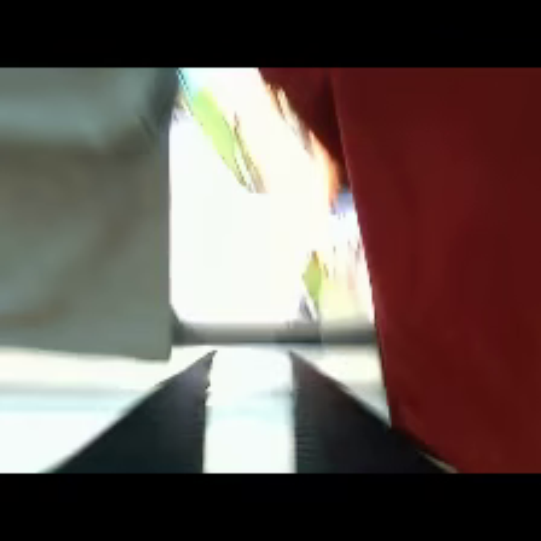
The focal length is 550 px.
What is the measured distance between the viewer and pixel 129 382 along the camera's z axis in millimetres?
400

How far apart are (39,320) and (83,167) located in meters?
0.111

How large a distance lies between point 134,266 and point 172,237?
0.109ft

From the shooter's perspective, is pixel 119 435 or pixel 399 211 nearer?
pixel 119 435

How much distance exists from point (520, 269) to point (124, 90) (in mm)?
247

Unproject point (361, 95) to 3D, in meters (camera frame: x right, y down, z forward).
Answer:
(0.062, -0.101, 0.273)

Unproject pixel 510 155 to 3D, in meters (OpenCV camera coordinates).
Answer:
(0.137, -0.072, 0.277)

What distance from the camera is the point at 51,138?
353mm

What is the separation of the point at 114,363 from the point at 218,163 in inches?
6.26

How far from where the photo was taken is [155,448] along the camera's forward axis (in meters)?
0.106

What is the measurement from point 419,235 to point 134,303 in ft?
0.625

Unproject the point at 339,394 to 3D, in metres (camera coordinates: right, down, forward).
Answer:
(0.025, 0.023, 0.132)

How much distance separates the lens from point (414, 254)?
0.980ft

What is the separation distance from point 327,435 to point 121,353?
0.295 metres

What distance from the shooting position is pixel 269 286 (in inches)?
14.68

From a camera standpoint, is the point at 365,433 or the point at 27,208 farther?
the point at 27,208

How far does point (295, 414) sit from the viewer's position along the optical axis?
0.480 feet

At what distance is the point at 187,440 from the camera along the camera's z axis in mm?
127

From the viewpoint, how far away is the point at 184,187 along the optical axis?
355 millimetres

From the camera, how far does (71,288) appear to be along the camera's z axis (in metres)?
0.380

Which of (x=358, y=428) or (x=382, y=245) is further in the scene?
(x=382, y=245)
